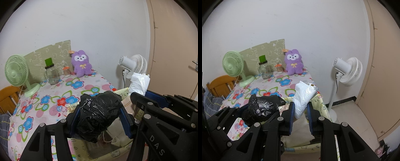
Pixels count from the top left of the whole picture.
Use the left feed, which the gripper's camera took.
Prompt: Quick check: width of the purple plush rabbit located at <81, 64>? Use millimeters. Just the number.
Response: 125

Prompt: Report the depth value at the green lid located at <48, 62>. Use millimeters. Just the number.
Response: 401

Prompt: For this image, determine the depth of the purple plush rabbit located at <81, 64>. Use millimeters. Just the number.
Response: 517

